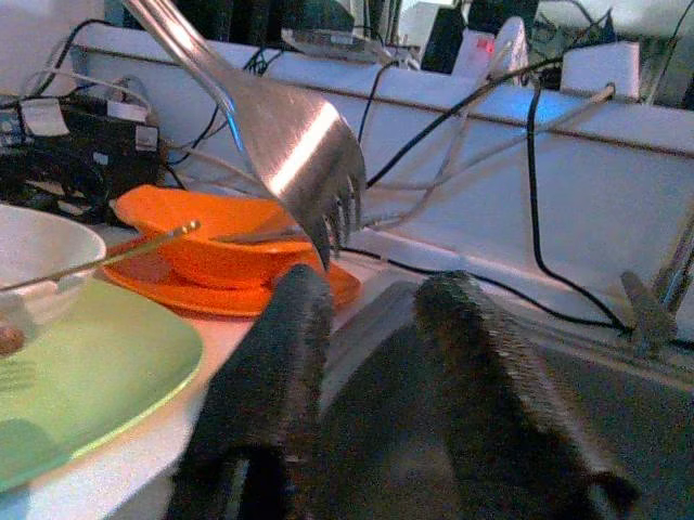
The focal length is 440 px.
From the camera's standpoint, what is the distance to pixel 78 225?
25.3cm

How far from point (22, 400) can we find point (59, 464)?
5.6cm

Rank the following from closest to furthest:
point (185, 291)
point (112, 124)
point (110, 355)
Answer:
1. point (110, 355)
2. point (185, 291)
3. point (112, 124)

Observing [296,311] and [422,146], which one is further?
[422,146]

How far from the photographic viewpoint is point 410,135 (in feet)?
1.650

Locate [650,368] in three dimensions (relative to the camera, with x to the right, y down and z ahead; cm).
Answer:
(28.1, 10.3, 39.9)

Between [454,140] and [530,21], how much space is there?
160 millimetres

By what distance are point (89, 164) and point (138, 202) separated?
13.2 centimetres

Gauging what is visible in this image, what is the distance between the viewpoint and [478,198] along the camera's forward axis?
492 mm

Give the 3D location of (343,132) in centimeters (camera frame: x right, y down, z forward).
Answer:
(-0.1, -4.0, 13.9)

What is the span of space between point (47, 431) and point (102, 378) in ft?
0.136

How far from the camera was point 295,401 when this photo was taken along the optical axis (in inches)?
2.41

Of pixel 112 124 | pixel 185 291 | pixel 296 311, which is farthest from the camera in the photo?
pixel 112 124

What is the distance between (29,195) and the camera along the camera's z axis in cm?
44.0

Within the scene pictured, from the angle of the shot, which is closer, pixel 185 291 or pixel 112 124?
pixel 185 291

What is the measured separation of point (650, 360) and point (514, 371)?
0.442m

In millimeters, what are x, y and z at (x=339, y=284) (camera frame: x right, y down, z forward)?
(-6, 26, 409)

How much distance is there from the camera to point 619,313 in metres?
0.453

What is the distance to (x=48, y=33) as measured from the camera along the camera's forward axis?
0.654 metres

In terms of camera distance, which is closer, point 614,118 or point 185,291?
point 185,291

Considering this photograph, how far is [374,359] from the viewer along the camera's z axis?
1.102 feet

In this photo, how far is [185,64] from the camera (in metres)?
0.118

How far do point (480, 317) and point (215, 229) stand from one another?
39.3 centimetres
